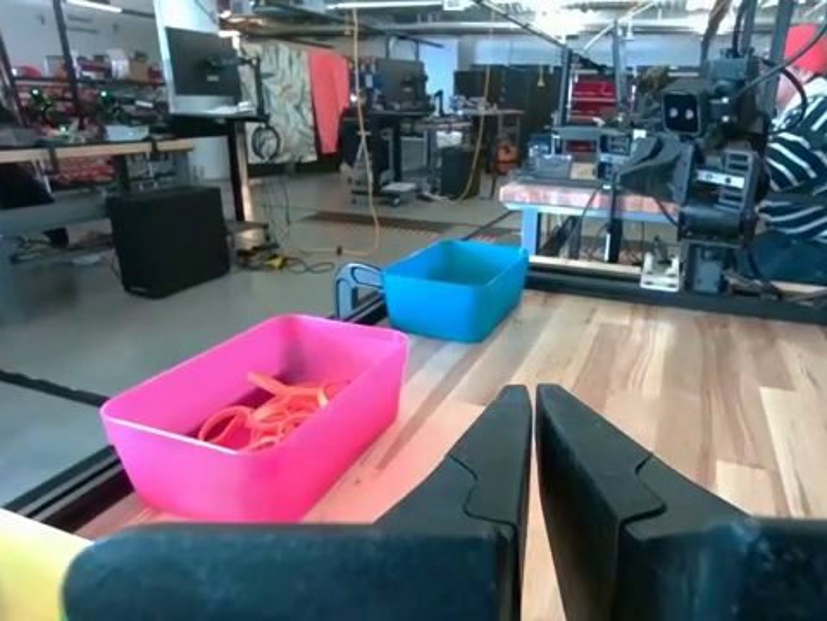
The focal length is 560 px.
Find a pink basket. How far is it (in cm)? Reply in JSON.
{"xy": [204, 482], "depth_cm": 31.0}
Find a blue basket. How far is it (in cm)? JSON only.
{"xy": [453, 287], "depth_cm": 57.6}
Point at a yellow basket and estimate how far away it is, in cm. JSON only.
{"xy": [2, 558], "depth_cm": 24.9}
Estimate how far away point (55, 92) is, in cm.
358.1
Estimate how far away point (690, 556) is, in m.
0.04
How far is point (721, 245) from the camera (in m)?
0.70
